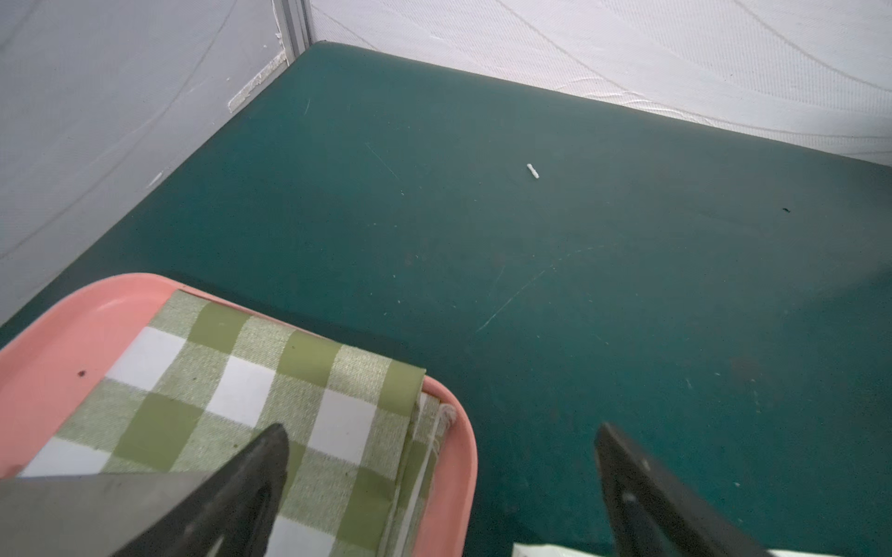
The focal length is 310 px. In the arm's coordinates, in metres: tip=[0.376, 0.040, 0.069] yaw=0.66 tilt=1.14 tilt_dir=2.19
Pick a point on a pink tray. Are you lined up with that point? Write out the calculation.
Pink tray: pixel (79, 337)
Going straight down, the gripper lands at: (430, 473)
Offset right in the picture: about -0.183 m
Offset up in the picture: about 0.055 m
Picture right, in the arm's axes = (cos(yaw), sin(yaw)) = (cos(0.66), sin(0.66)) = (0.790, 0.613)
Picture up, in the arm's axes = (-sin(yaw), cos(yaw)) = (-0.613, 0.790)
Move = offset right * picture right + offset up * picture up = -0.183 * (0.790, 0.613) + 0.055 * (-0.613, 0.790) = (-0.178, -0.069) m
New position = tip + move = (0.376, 0.040) + (-0.178, -0.069) = (0.198, -0.029) m
Length of the move = sqrt((-0.178)^2 + (-0.069)^2) = 0.191 m
Lined up (within 0.02 m)? 0.191 >= 0.02, so no
